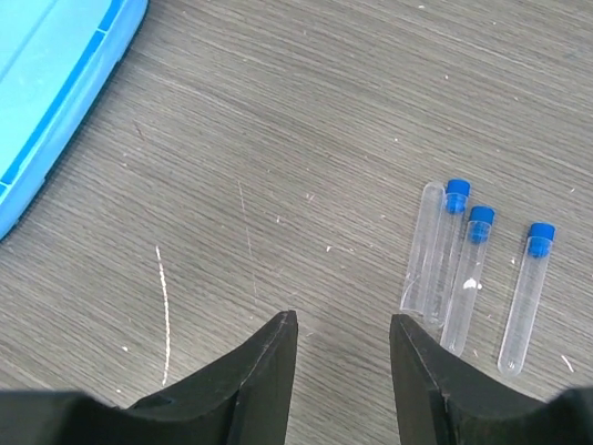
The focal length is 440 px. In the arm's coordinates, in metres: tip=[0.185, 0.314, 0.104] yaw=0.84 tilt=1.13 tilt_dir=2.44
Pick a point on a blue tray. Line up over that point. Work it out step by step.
Blue tray: at (55, 89)
Spot straight below the gripper: (356, 345)
Gap right in the image ≈ -0.188 m
Gap up in the image ≈ 0.158 m
Image right, in the arm's axes = (cos(yaw), sin(yaw)) = (cos(0.84), sin(0.84)) = (0.667, 0.745)
Image up, in the arm's axes = (-sin(yaw), cos(yaw)) = (-0.745, 0.667)
Move = gap right × image right + gap up × image up = -0.188 × (0.667, 0.745) + 0.158 × (-0.745, 0.667) = (-0.243, -0.035) m
Goal = tip + move = (0.185, 0.314) + (-0.243, -0.035) = (-0.058, 0.279) m
Length of the move = √((-0.243)² + (-0.035)²) = 0.246 m
Lined up to begin with (within 0.02 m)? 0.246 ≥ 0.02, so no
